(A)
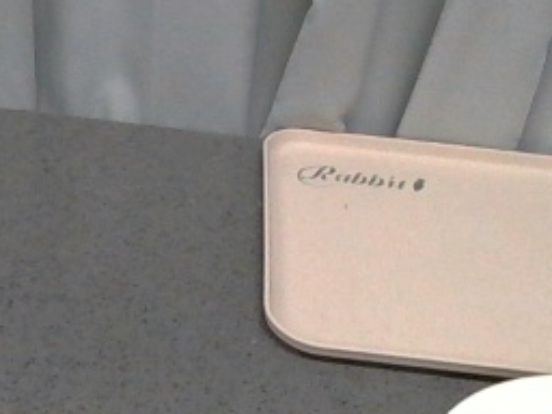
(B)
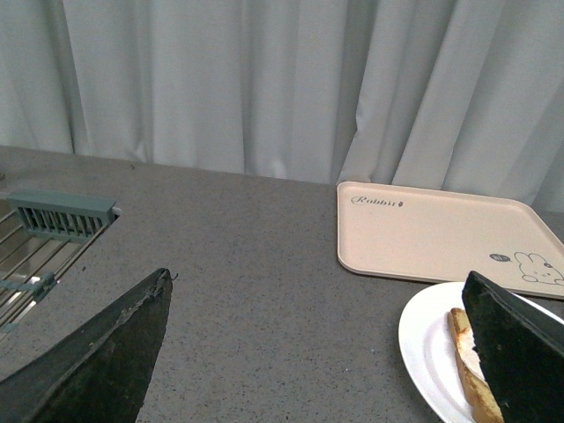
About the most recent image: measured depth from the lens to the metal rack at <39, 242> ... 0.607 m
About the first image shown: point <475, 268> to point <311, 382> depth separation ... 0.124 m
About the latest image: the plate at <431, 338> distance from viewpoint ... 0.403 m
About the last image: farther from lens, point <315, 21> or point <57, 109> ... point <57, 109>
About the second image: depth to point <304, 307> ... 0.445 m
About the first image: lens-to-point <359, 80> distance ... 0.701 m
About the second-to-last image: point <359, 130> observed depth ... 0.732 m
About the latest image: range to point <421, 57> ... 0.578 m
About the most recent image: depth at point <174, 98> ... 0.672 m
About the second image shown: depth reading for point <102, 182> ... 0.683 m
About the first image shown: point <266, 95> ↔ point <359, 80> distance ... 0.075 m
